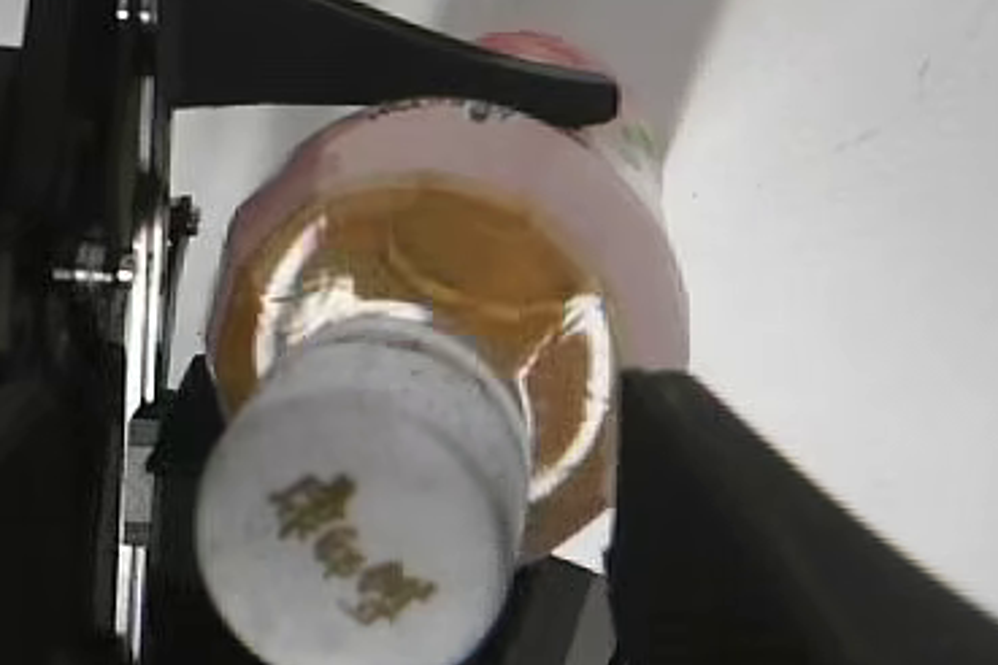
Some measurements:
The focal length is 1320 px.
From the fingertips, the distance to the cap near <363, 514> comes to 1.1 cm.
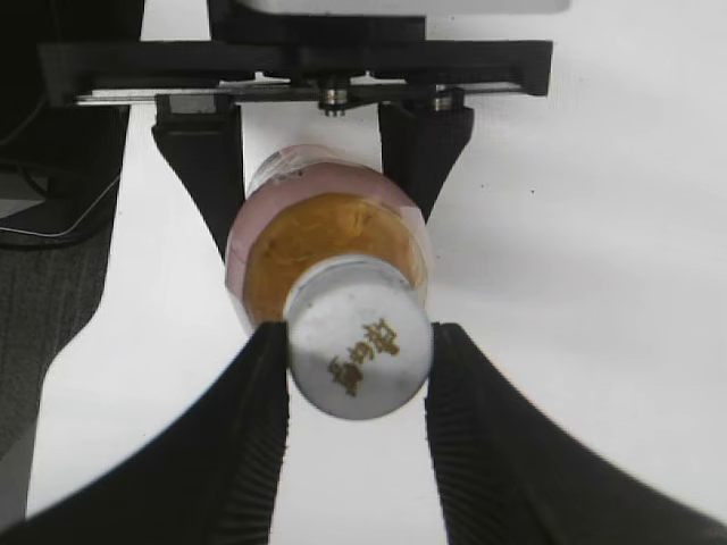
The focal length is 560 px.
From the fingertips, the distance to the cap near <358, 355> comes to 1.8 cm.
